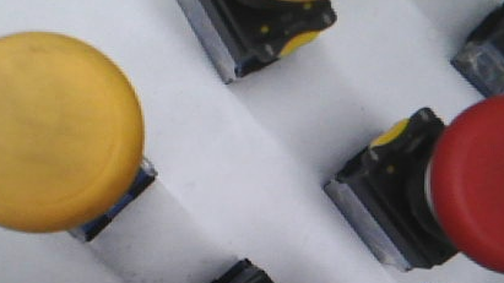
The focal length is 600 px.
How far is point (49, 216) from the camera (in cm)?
11.0
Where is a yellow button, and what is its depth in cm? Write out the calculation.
Location: (38, 131)
Opposite edges: (38, 33), (38, 230)
Span in the image = 230 - 33 = 197 px
Actual span ≈ 3.7 cm
Depth = focal length · actual span / span in the image = 600 · 3.7 / 197 = 11.3 cm
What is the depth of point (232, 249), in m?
0.19
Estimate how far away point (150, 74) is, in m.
0.19
